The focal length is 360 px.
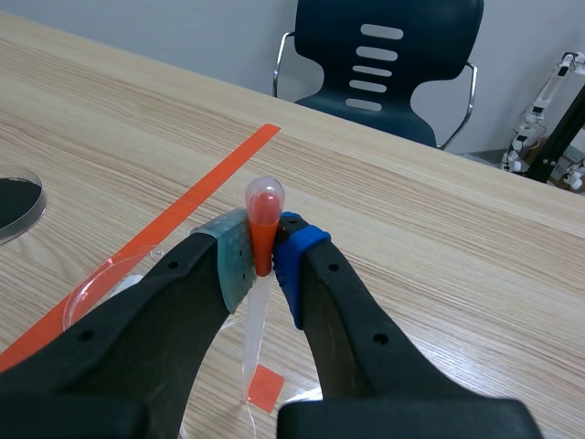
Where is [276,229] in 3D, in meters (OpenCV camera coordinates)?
(-0.007, 0.004, 0.115)

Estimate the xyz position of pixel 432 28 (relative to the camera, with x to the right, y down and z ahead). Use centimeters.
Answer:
(33.4, -46.9, 88.0)

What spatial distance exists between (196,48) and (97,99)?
672 millimetres

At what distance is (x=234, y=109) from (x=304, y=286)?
1.221 feet

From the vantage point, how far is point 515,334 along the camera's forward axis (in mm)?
250

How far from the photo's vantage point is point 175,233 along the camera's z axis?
0.922ft

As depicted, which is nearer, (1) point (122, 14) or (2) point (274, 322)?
(2) point (274, 322)

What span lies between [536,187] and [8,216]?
49.1 centimetres

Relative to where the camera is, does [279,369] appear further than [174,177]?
No

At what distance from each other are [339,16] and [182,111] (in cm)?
66.3

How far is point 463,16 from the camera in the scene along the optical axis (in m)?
0.847

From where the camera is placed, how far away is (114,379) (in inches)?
2.42

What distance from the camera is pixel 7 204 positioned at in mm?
281

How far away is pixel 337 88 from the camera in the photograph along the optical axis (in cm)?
105.1

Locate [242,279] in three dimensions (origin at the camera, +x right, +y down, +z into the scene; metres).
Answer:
(-0.018, 0.020, 0.116)

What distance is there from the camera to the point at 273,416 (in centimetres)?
19.6

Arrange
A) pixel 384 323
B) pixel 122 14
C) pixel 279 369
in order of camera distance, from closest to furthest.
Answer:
pixel 384 323, pixel 279 369, pixel 122 14

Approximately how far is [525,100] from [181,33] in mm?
1284

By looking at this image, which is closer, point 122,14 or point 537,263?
point 537,263

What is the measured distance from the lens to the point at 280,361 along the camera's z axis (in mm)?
218

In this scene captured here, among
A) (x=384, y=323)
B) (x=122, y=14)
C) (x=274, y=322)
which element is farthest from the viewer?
(x=122, y=14)

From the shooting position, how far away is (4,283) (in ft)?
0.771

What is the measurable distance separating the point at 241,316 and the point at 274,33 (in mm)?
971
